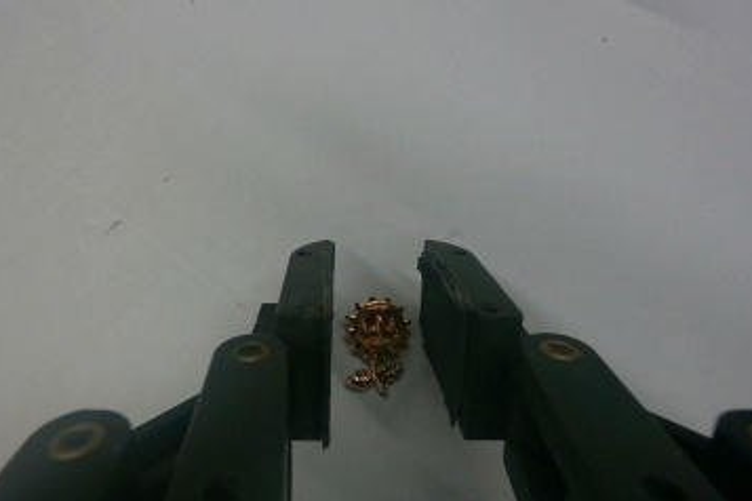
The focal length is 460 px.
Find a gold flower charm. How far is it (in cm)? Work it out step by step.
Location: (376, 339)
Opposite edges: (352, 346), (405, 346)
Size in the image = 405 − 352 = 53 px
Actual size ≈ 1.3 cm
Depth = focal length × actual size / size in the image = 460 × 1.3 / 53 = 11.3 cm
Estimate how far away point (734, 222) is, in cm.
11.7
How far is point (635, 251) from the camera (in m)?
0.115
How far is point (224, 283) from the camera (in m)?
0.116
